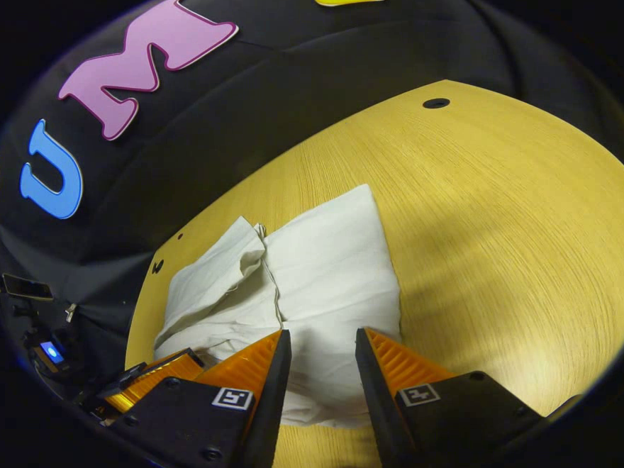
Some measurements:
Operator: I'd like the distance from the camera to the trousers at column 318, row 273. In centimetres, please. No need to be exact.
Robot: 22 centimeters
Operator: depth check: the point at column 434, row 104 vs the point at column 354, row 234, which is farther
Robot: the point at column 434, row 104
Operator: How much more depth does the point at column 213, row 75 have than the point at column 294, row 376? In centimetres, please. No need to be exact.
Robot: 15 centimeters
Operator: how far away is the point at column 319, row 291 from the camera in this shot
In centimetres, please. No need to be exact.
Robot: 21 centimeters
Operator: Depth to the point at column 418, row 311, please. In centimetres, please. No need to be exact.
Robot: 16 centimeters
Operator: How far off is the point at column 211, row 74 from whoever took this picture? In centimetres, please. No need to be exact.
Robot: 30 centimeters
